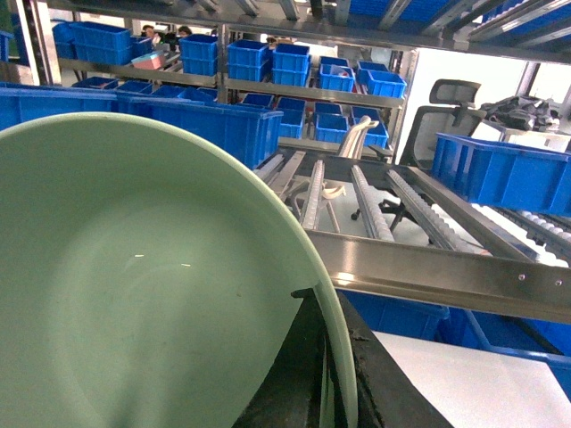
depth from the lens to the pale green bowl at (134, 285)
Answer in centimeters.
~12.3 centimeters.
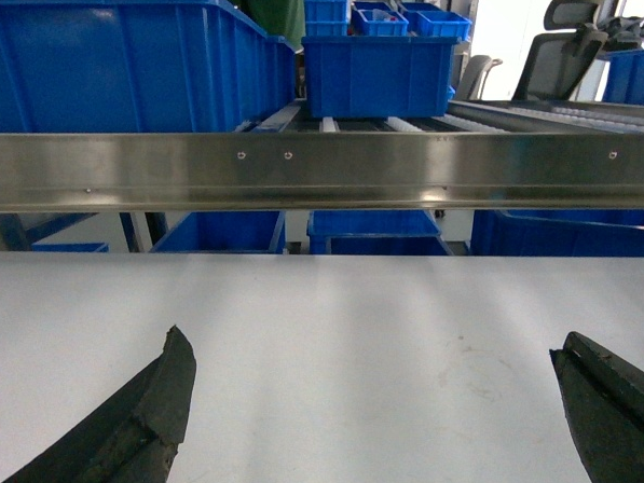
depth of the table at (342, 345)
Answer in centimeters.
~46.7 centimeters.
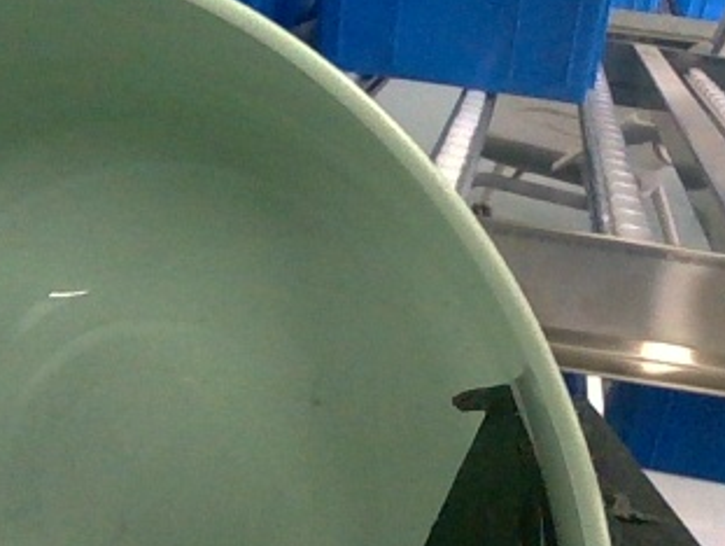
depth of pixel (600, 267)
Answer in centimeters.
~58.6 centimeters.
